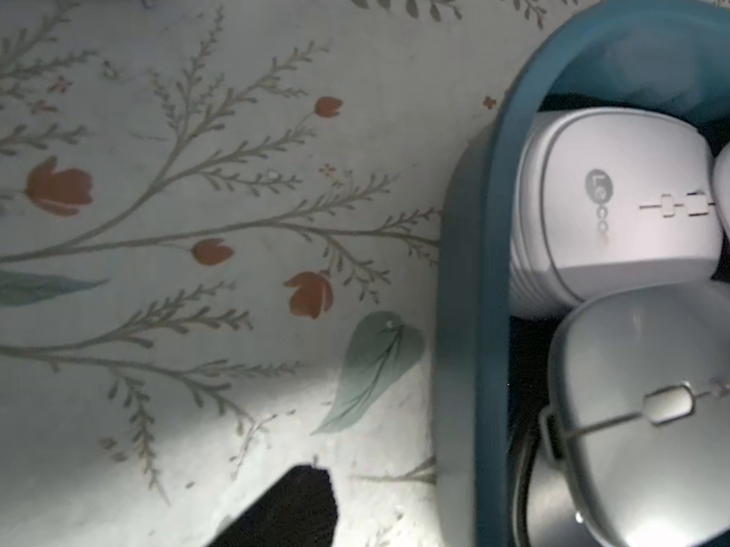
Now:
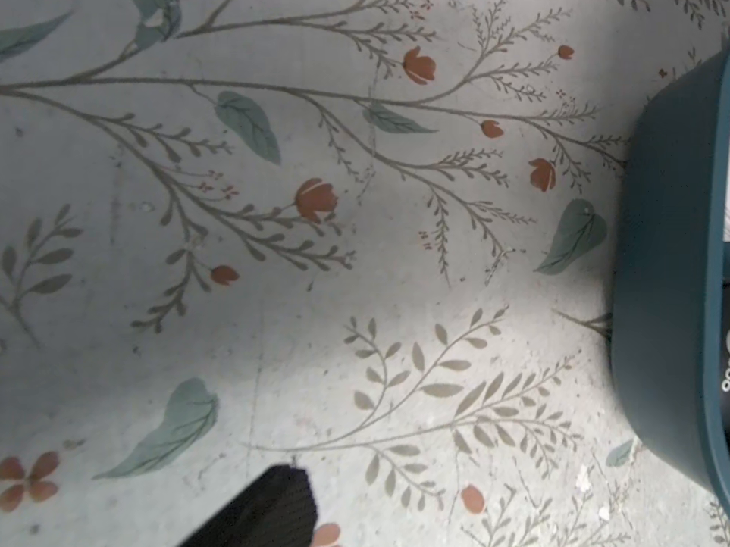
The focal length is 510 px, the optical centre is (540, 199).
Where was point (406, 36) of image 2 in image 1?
[26, 145]
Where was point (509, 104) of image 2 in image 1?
[238, 207]
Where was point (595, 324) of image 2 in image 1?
[419, 473]
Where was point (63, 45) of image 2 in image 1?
out of view
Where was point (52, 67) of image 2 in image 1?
out of view
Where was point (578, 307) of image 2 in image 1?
[390, 460]
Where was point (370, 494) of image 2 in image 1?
out of view
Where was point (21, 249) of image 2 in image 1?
out of view
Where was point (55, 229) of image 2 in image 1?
out of view
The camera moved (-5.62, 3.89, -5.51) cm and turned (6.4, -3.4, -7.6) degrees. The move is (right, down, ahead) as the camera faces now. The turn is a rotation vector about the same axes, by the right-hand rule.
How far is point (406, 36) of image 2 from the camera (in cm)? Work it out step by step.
Match in image 1: (26, 145)
Lens distortion: small, but non-square pixels can throw off triangulation
Estimated depth ≈ 17.1 cm
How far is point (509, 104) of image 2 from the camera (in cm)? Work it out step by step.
Match in image 1: (238, 207)
Lens distortion: small
Without the rotation = (238, 207) rotated by (-6.4, 3.4, 7.6) degrees = (274, 226)
Disparity in x = 274 - 509 = -235 px
Pixels from centre = 274 - 540 = -266 px
Depth = (focal length * move right - pixels from centre * move ahead) / disparity = (510 * (-5.62) - (-266) * (-5.51)) / (-235) = (-2866.2 - 1465.66) / (-235) = -4331.86 / (-235) = 18.4 cm
